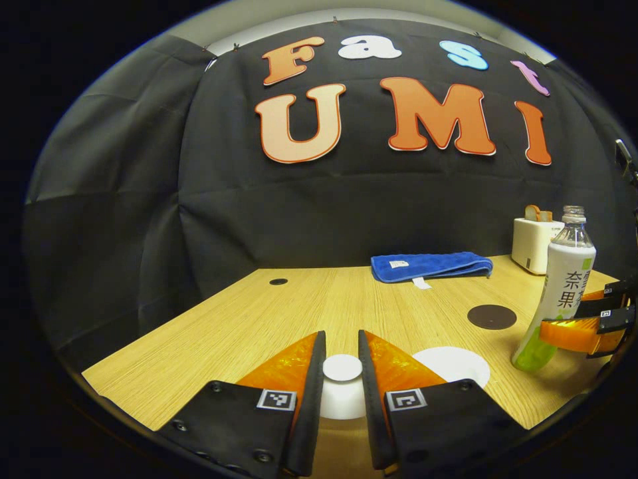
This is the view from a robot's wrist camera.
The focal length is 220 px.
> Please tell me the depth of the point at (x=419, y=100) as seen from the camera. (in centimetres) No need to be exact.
48 cm.
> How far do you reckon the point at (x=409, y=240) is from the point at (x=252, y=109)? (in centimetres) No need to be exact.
76 cm.
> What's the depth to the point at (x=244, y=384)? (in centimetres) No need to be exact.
8 cm.
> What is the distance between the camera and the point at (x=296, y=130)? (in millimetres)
604 mm.
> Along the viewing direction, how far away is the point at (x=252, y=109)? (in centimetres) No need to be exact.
61 cm.
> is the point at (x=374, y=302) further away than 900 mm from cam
No.
